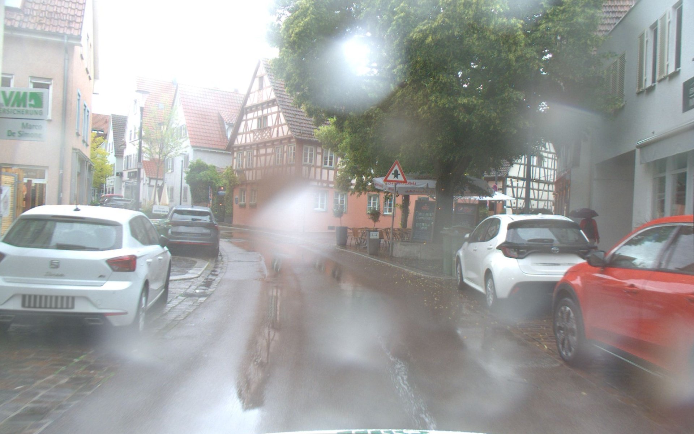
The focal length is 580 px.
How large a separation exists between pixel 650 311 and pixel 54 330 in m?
5.72

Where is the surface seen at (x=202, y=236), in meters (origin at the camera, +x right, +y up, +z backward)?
(-4.43, -0.66, -17.28)

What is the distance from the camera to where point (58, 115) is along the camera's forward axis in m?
19.2

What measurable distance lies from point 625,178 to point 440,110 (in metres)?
7.53

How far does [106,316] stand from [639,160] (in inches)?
521

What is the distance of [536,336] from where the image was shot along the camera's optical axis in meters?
8.60

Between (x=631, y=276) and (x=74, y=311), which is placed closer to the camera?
(x=631, y=276)

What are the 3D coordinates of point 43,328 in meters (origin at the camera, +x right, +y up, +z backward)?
(-3.19, -1.14, -6.03)

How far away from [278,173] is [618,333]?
3316cm

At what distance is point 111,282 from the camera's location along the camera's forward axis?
6.27 meters

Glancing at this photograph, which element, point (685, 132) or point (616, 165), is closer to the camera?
point (685, 132)

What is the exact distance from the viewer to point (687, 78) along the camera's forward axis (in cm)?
1211

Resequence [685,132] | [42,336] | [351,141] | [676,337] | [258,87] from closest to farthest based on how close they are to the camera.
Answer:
1. [676,337]
2. [42,336]
3. [685,132]
4. [351,141]
5. [258,87]

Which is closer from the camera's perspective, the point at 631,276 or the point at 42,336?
the point at 631,276

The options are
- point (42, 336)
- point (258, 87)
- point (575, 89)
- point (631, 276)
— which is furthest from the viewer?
point (258, 87)

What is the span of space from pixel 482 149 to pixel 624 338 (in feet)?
39.4

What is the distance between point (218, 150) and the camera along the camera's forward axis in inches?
1952

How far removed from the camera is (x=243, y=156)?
4124 cm

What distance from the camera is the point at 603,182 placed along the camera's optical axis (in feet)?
61.6

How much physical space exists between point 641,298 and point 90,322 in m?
5.34

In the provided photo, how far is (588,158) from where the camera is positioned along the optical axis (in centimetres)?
1963

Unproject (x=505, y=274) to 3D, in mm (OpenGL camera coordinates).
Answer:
(2293, -867, -8755)

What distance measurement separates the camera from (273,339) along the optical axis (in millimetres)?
6945
